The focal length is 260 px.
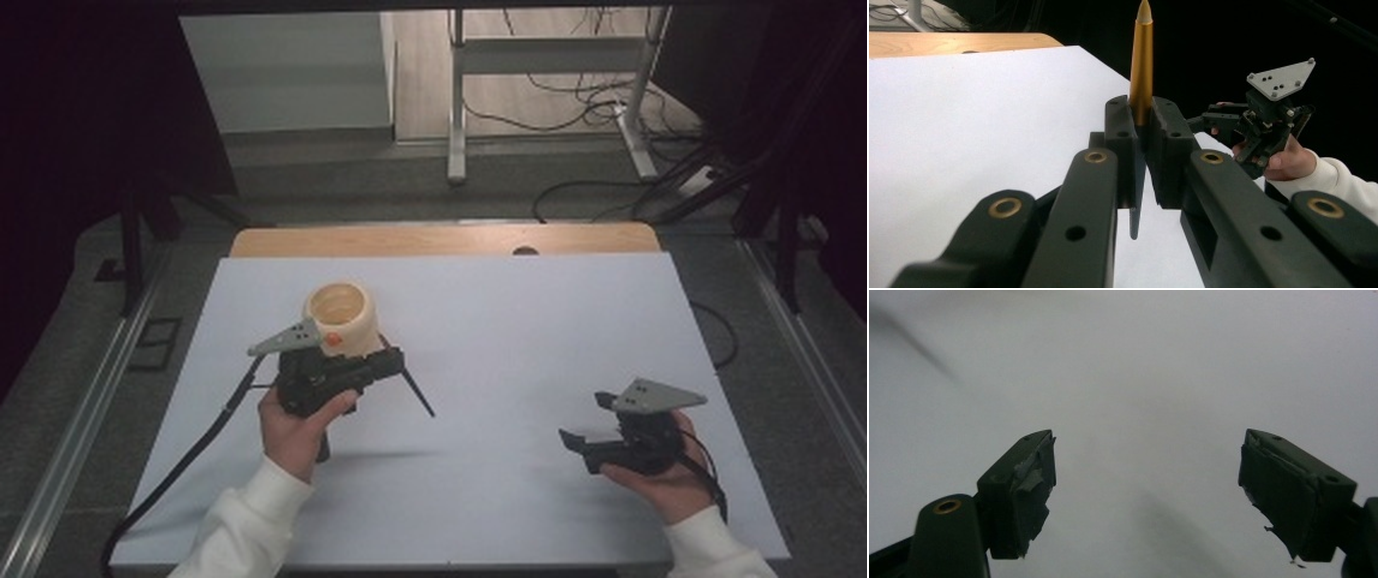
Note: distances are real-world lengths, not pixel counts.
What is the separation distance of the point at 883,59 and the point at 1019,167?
21.3 centimetres

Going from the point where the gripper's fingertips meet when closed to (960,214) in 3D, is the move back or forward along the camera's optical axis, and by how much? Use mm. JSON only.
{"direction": "forward", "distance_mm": 100}

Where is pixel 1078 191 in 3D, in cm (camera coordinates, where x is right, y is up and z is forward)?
(-1.1, -1.1, 6.3)

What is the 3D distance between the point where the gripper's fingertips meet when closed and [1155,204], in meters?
0.229

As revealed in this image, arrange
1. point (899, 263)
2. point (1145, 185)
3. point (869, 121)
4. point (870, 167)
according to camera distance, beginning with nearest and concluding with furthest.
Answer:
point (899, 263), point (870, 167), point (869, 121), point (1145, 185)

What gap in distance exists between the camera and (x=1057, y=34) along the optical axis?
5.163 feet

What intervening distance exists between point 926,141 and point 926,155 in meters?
0.018

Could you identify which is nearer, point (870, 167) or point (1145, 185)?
point (870, 167)

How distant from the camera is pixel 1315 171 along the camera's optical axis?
34.8 centimetres

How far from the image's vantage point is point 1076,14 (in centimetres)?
152.2

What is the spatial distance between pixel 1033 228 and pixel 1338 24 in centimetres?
138.9

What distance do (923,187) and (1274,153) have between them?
0.363m

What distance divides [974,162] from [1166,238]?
0.213 metres

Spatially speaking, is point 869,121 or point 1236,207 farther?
point 869,121

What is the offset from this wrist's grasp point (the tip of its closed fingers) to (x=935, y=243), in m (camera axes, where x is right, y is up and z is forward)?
(-0.140, -0.076, 0.078)

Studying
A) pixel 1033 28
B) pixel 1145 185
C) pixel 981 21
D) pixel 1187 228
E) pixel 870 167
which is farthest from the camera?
pixel 981 21

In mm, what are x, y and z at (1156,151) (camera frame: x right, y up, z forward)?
(12, -3, 93)

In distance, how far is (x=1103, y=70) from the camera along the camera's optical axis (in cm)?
58.8

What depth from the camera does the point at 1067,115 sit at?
38.1cm

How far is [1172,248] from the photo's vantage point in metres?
0.279

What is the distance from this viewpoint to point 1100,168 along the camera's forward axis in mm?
72

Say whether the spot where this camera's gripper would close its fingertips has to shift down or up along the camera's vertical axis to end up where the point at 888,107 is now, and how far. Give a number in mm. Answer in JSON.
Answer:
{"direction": "up", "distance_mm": 32}

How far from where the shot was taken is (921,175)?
0.217m

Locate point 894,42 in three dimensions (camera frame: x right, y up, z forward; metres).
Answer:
(-0.328, 0.146, 0.371)

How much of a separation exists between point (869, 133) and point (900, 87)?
0.077m

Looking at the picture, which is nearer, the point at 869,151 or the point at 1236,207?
the point at 1236,207

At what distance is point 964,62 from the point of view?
0.368m
